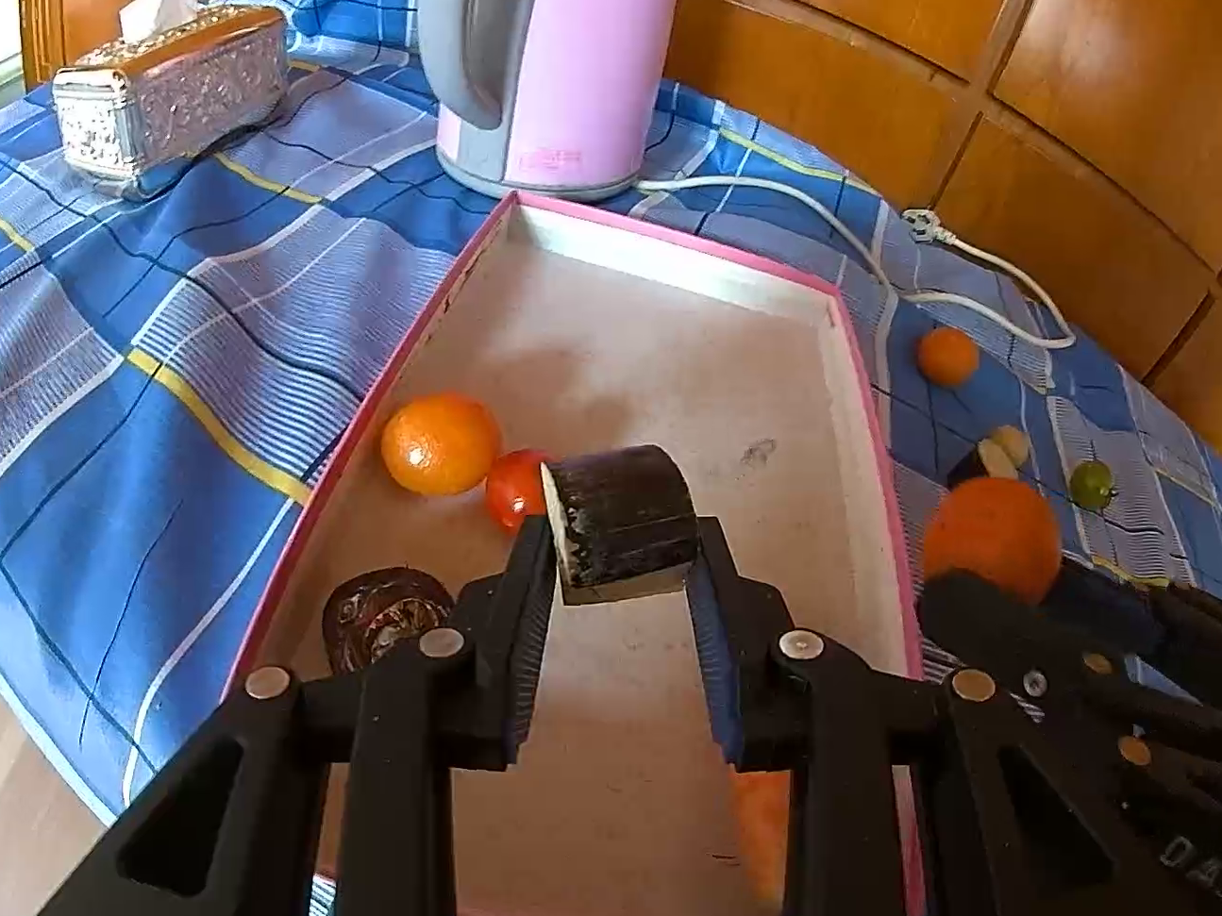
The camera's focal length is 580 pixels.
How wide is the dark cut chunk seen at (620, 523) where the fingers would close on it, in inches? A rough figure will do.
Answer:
1 in
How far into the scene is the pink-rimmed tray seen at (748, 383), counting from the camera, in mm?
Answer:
270 mm
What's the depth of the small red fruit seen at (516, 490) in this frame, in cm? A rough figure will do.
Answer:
17 cm
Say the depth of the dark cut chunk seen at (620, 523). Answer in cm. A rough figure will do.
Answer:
10 cm
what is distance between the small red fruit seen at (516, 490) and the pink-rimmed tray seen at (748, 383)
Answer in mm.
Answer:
139 mm
